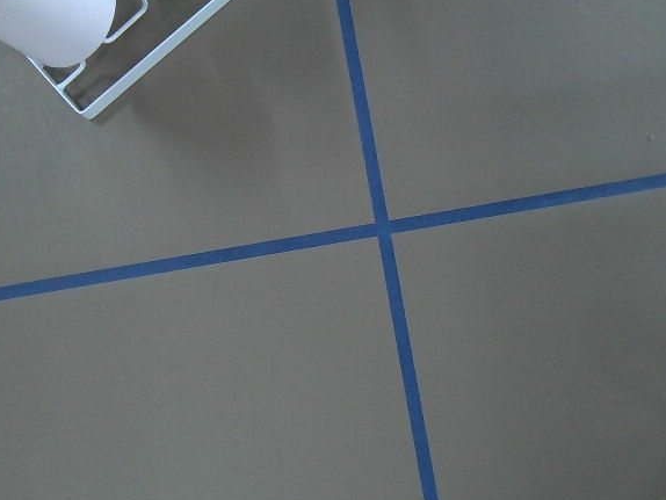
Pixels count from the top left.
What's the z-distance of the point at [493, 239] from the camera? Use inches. 15.6 inches
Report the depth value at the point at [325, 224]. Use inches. 15.8 inches
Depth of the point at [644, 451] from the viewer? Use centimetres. 38.0 centimetres
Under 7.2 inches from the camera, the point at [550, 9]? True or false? false
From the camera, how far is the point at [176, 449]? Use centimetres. 39.4 centimetres
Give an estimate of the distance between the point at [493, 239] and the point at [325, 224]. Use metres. 0.125 metres
